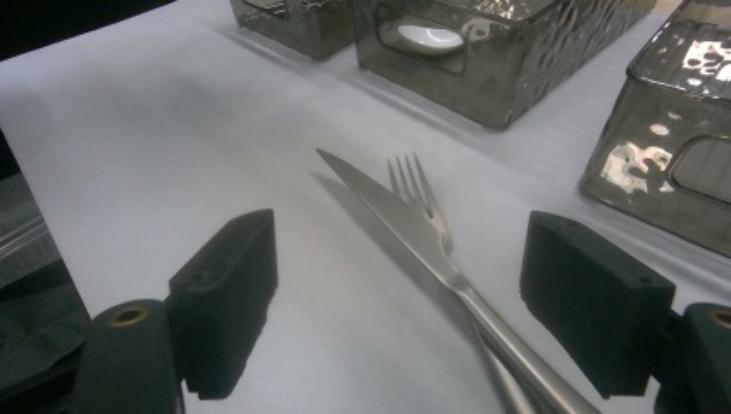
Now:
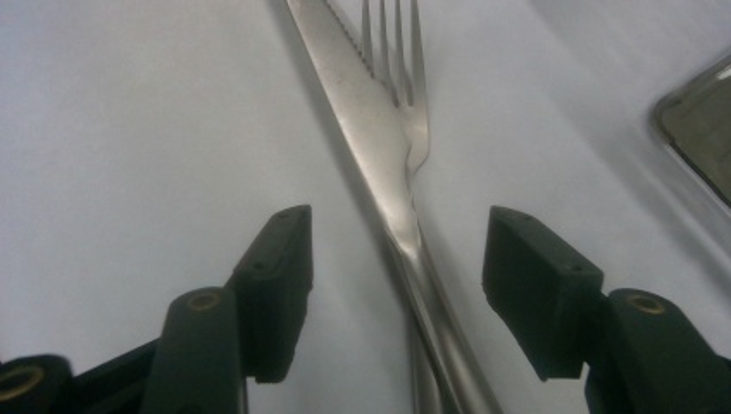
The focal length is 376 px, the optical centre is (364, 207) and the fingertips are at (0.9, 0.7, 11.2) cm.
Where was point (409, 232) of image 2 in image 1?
[460, 283]
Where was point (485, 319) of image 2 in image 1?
[526, 329]
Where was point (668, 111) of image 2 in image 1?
[586, 185]
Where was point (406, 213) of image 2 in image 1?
[453, 272]
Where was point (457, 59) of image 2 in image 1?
[452, 188]
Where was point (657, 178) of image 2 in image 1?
[602, 222]
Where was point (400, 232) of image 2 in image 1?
[454, 284]
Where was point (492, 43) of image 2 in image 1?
[468, 176]
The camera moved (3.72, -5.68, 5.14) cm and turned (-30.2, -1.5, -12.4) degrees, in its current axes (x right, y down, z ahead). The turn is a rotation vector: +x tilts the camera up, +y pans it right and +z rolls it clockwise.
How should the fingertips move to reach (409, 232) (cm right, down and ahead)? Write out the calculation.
Match in image 1: (460, 283)
Lens distortion: small
With the camera's turn undone = (460, 283) rotated by (30.2, 1.5, 12.4) degrees = (476, 102)
Disparity in y = 102 - 232 = -130 px
Pixels from centre = 102 - 207 = -105 px
Depth = (focal length · move down - pixels from centre · move ahead) / disparity = (376 · (-5.68) - (-105) · 5.14) / (-130) = (-2135.68 - (-539.7)) / (-130) = -1595.98 / (-130) = 12.3 cm
Right of the camera = (x - centre x) · depth / focal length = (409 - 364) · 12.3 / 376 = 1.5 cm
Down from the camera = (y - centre y) · depth / focal length = (232 - 207) · 12.3 / 376 = 0.8 cm
From the fingertips = (right, down, depth) - fingertips = (1.5, 0.8, 12.3) - (0.9, 0.7, 11.2) = (0.6, 0.1, 1.1) cm
Between the fingers? maybe
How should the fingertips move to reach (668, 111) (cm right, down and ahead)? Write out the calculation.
Match in image 1: (586, 185)
Lens distortion: small
With the camera's turn undone = (586, 185) rotated by (30.2, 1.5, 12.4) degrees = (659, 22)
Disparity in y = 22 - 111 = -89 px
Pixels from centre = 22 - 207 = -185 px
Depth = (focal length · move down - pixels from centre · move ahead) / disparity = (376 · (-5.68) - (-185) · 5.14) / (-89) = (-2135.68 - (-950.9)) / (-89) = -1184.78 / (-89) = 13.3 cm
Right of the camera = (x - centre x) · depth / focal length = (668 - 364) · 13.3 / 376 = 10.8 cm
Down from the camera = (y - centre y) · depth / focal length = (111 - 207) · 13.3 / 376 = -3.4 cm
From the fingertips = (right, down, depth) - fingertips = (10.8, -3.4, 13.3) - (0.9, 0.7, 11.2) = (9.9, -4.1, 2.1) cm
Between the fingers? no
